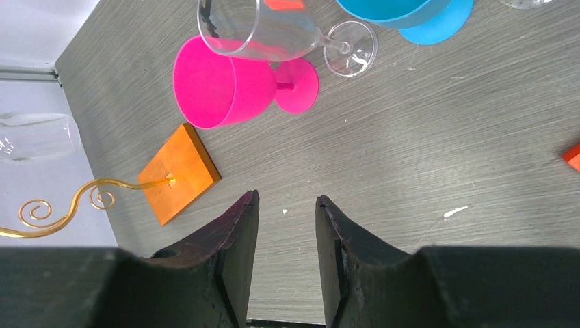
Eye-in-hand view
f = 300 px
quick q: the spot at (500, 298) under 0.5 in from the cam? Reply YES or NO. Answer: NO
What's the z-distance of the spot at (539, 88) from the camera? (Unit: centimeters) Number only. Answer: 26.9
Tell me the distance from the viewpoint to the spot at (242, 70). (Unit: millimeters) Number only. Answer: 256
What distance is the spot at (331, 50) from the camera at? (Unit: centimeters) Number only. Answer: 36.8
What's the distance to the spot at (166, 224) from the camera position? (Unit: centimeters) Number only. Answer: 63.8
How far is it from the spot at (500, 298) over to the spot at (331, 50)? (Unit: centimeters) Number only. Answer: 37.3
